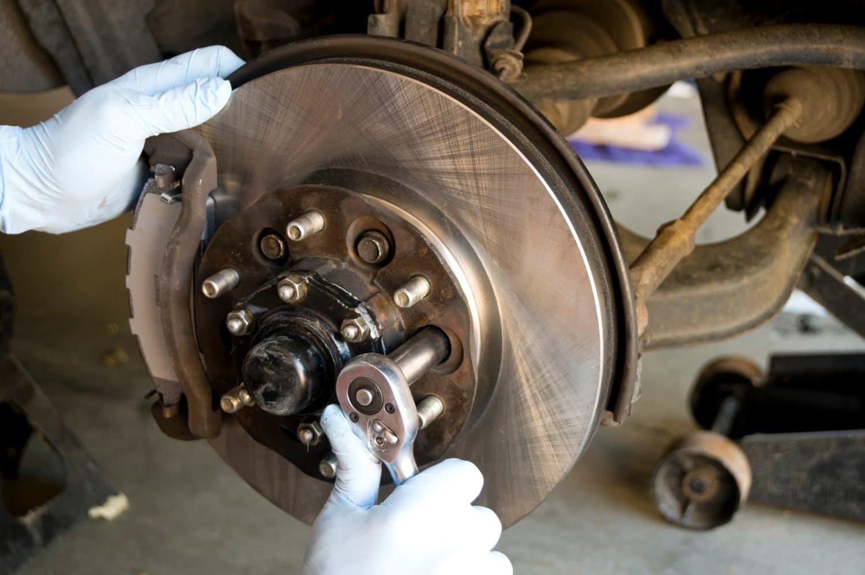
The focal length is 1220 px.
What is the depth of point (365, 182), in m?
0.709
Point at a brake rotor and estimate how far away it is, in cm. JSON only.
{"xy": [462, 217], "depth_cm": 69.7}
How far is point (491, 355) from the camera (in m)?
0.710
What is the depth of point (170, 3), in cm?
87.2
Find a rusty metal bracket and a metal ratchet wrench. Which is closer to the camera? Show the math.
Rusty metal bracket: pixel (183, 278), depth ≈ 73.1 cm
Metal ratchet wrench: pixel (390, 398), depth ≈ 65.2 cm
Comparison: 65.2 < 73.1
Closer: metal ratchet wrench
